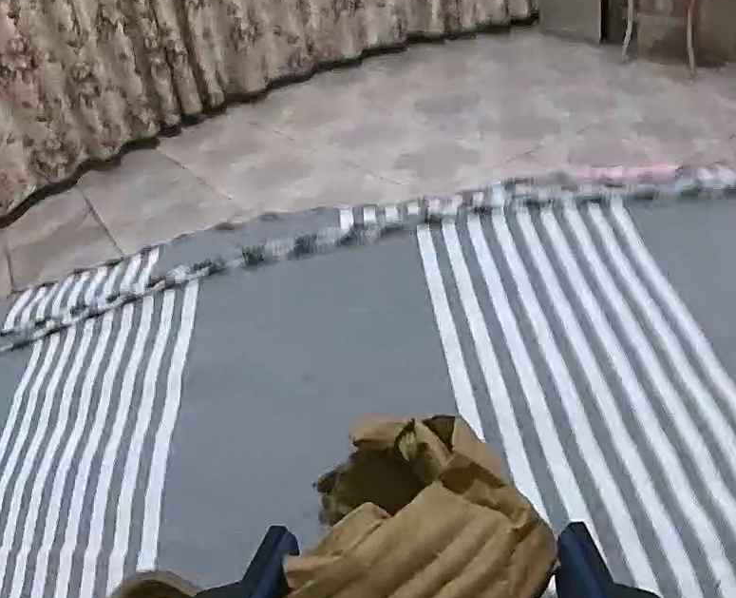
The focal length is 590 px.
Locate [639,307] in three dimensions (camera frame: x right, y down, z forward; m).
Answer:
(0.094, 0.001, 0.190)

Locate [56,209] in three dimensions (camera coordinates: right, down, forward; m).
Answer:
(-1.046, -0.333, 1.769)

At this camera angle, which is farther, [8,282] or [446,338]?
[8,282]

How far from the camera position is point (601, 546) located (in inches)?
4.91

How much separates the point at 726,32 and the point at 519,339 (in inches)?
97.14

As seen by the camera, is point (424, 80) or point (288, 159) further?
point (424, 80)

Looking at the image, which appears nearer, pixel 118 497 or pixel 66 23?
pixel 118 497

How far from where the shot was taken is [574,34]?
2.399 metres

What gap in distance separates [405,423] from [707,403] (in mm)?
98

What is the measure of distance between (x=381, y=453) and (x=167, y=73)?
2.138 m

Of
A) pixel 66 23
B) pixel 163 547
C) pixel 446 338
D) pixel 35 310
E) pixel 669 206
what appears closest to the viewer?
pixel 163 547

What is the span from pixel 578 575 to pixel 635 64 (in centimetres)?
240.0

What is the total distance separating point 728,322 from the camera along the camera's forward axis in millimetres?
177

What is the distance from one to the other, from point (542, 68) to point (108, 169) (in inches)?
63.60

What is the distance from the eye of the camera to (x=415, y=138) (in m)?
1.608

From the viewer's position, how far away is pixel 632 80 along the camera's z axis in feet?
6.105

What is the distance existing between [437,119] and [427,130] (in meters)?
0.096

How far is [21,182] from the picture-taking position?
70.44 inches

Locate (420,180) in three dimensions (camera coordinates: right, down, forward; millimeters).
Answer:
(121, -286, 1388)

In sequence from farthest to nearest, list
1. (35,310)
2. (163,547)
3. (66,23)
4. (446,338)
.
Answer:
(66,23)
(35,310)
(446,338)
(163,547)

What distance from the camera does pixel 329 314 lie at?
21.3 centimetres

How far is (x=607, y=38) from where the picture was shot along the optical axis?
228.6cm

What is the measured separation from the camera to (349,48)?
233.6cm
